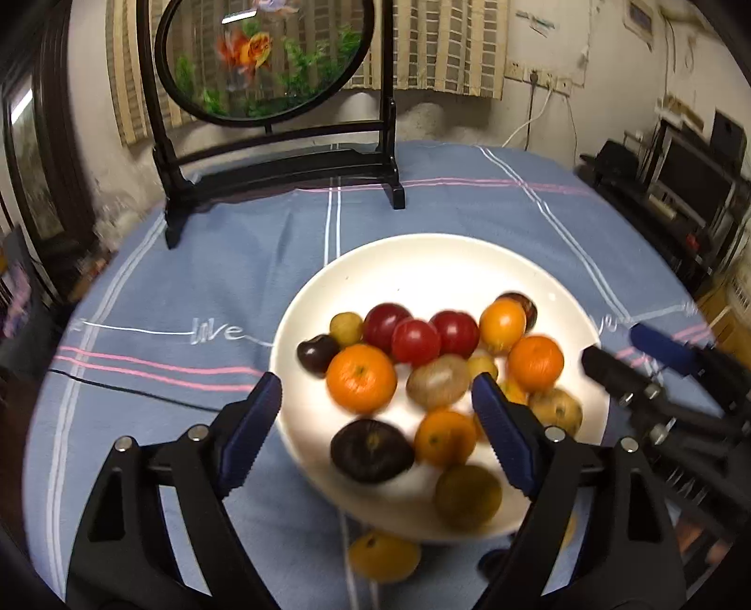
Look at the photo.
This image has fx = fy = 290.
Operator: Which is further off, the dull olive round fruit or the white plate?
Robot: the white plate
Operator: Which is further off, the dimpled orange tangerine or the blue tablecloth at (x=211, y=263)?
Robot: the blue tablecloth
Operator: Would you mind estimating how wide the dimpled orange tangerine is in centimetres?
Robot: approx. 4.4cm
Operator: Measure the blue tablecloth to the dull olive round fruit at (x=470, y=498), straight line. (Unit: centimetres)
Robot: approx. 33.3cm
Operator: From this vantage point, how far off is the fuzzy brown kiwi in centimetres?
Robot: approx. 15.9cm
